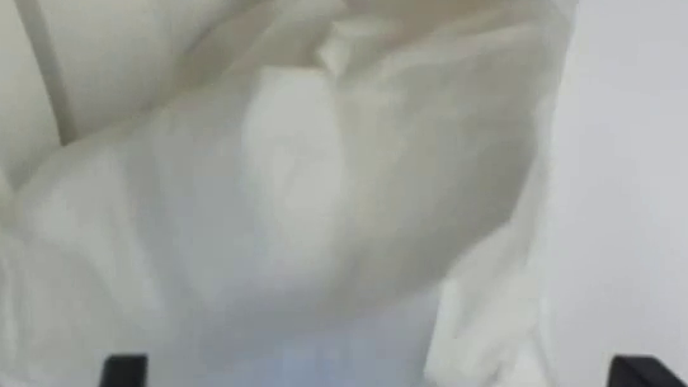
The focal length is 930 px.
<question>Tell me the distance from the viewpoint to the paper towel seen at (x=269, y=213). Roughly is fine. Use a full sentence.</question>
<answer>Judging by eye, the paper towel seen at (x=269, y=213) is 0.22 m from the camera.</answer>
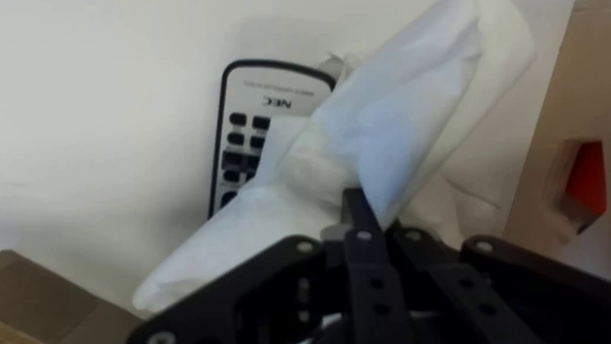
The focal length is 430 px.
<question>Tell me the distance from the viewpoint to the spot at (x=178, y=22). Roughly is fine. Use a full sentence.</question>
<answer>Judging by eye, the spot at (x=178, y=22) is 0.19 m from the camera.</answer>
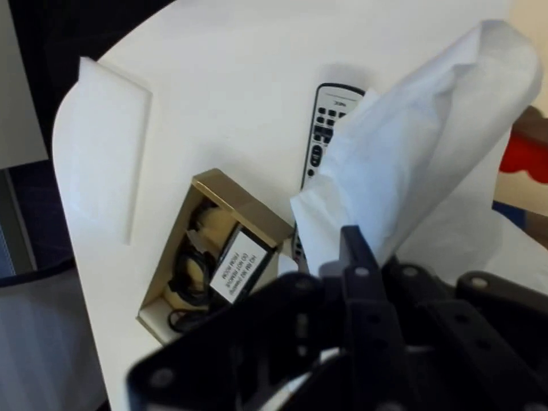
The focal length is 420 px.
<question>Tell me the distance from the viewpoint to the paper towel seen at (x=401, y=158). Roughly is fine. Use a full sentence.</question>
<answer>Judging by eye, the paper towel seen at (x=401, y=158) is 0.14 m from the camera.</answer>
